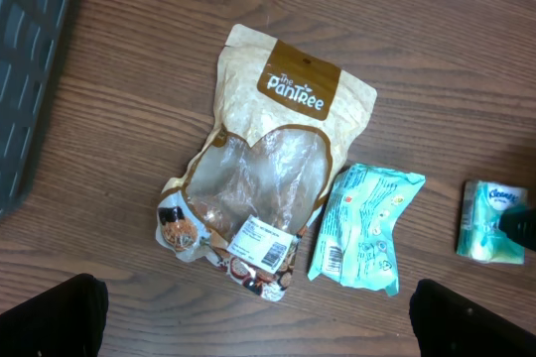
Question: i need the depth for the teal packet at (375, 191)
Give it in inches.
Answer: 11.3 in

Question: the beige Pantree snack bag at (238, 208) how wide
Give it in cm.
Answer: 11.9 cm

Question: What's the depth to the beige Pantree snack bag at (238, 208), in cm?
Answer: 27.6 cm

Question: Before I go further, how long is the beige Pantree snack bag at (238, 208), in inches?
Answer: 8.2 in

